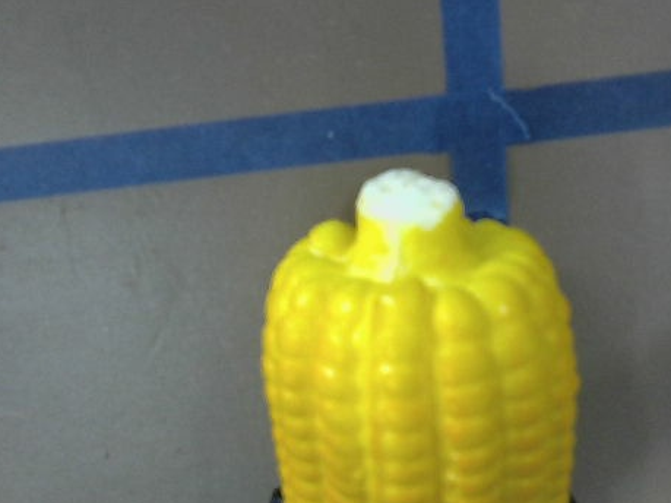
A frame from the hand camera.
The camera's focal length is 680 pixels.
Between point <3, 92> and point <548, 410>, which is nearer the lens?
A. point <548, 410> B. point <3, 92>
A.
does point <252, 413> sit further than 100 mm away from the lens
A. Yes B. No
A.
What's the 3D distance point <54, 215> to point <252, 413>?
A. 56 mm B. 266 mm C. 122 mm
A.
What is the Euclidean distance between point <79, 287> and point <509, 195>?
A. 85 mm B. 38 mm C. 57 mm D. 26 mm
A.
Along the viewing direction, how far away is point <54, 215>?
A. 62 mm B. 14 mm C. 29 mm D. 132 mm
D.
I'd like the distance from the camera to point <260, 212>.
A. 60 mm B. 129 mm C. 278 mm
B.
